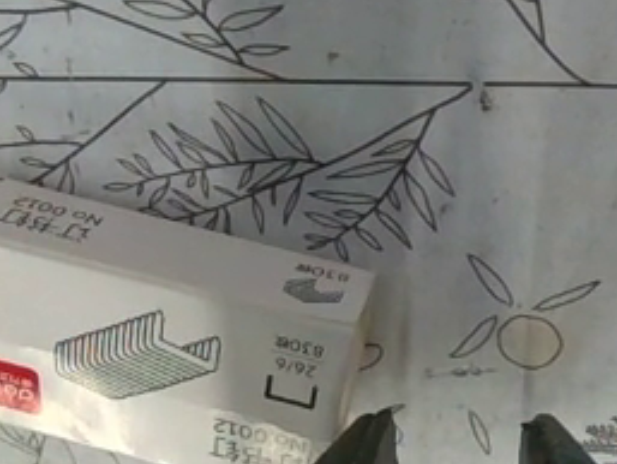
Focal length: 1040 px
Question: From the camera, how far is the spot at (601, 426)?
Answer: 14.9 cm from the camera.

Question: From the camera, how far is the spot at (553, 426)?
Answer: 13.3 cm from the camera.

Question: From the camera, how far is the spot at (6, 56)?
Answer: 14.4 cm from the camera.

